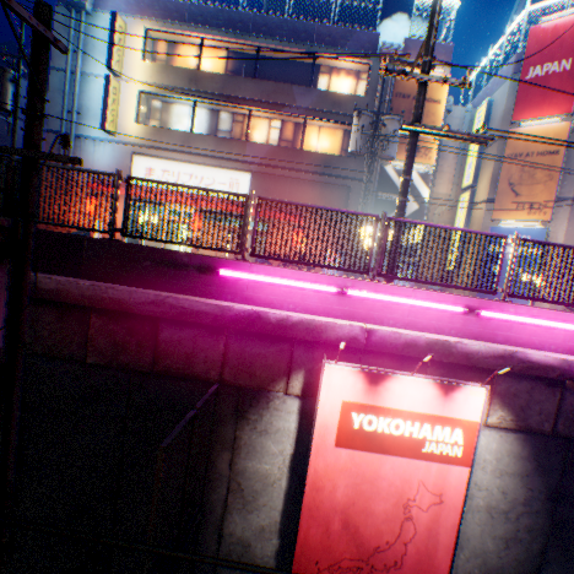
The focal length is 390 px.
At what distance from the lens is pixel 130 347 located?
7131 millimetres

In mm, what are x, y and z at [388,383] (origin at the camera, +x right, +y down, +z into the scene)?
(1641, 1563, 6146)

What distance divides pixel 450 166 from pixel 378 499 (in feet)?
70.2

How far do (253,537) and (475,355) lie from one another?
5277mm

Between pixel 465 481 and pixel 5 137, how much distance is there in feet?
125

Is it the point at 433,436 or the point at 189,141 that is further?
the point at 189,141

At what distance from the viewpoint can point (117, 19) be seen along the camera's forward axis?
19667 millimetres

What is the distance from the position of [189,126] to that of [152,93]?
2184 mm

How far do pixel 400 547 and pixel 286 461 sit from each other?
2.38m

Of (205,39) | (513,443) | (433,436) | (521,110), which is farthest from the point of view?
(205,39)

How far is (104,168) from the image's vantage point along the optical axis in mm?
21005

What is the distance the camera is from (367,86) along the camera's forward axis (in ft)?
65.2

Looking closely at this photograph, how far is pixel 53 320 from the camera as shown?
23.7 feet

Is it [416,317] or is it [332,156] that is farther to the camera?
[332,156]

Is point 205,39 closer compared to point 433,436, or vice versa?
point 433,436

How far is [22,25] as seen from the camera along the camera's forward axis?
1846cm

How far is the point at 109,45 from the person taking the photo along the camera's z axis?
778 inches

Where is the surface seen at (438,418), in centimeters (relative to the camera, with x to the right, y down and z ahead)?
(247, 215, 610)

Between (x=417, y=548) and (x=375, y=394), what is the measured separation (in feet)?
9.10

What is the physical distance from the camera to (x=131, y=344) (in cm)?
713

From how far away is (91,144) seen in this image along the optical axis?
21.0 metres

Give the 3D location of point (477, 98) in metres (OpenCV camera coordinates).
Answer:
(11.51, -11.26, 23.45)

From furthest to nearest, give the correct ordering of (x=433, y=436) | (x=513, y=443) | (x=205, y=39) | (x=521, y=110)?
1. (x=205, y=39)
2. (x=521, y=110)
3. (x=513, y=443)
4. (x=433, y=436)
